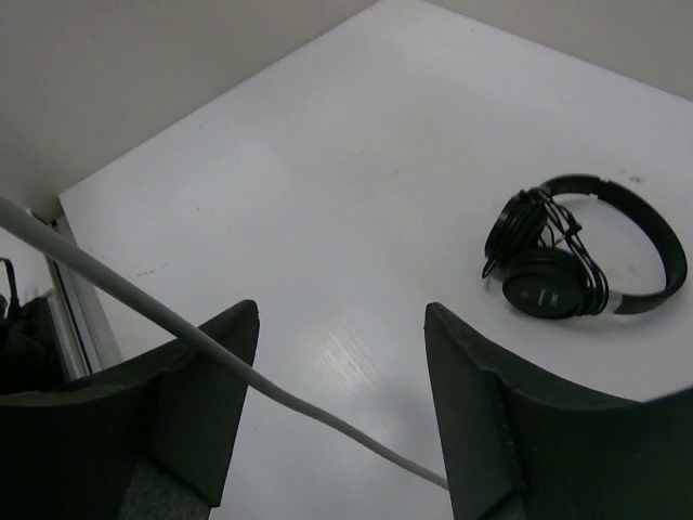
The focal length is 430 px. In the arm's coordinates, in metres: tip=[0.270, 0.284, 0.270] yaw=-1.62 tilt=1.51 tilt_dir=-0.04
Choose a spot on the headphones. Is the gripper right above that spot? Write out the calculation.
Headphones: pixel (552, 282)
Where the gripper would land: (409, 459)
Error right in the picture ≈ 0.133 m
Error up in the picture ≈ 0.120 m
Picture right, in the arm's axes = (cos(yaw), sin(yaw)) = (cos(-1.62), sin(-1.62)) = (-0.049, -0.999)
Picture up, in the arm's axes = (-sin(yaw), cos(yaw)) = (0.999, -0.049)
Move = error right · picture right + error up · picture up = 0.133 · (-0.049, -0.999) + 0.120 · (0.999, -0.049) = (0.113, -0.139) m
Target = tip + move = (0.270, 0.284) + (0.113, -0.139) = (0.383, 0.145) m
Distance to move = √(0.113² + (-0.139)²) = 0.179 m
Lined up (within 0.02 m)? 0.179 ≥ 0.02, so no
